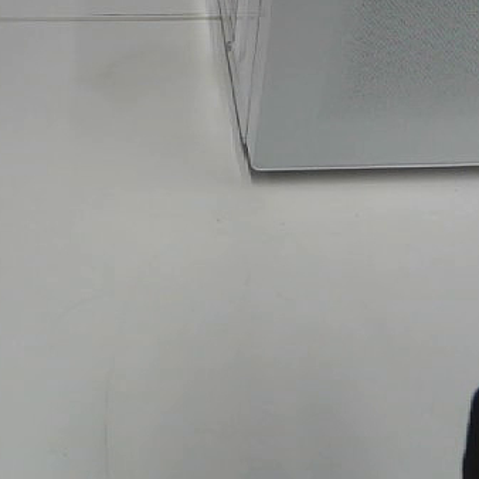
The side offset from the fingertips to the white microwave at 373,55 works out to 12.9 centimetres right.
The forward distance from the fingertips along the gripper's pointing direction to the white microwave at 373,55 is 36.3 centimetres.
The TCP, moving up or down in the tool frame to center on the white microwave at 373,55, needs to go 3.4 centimetres up.
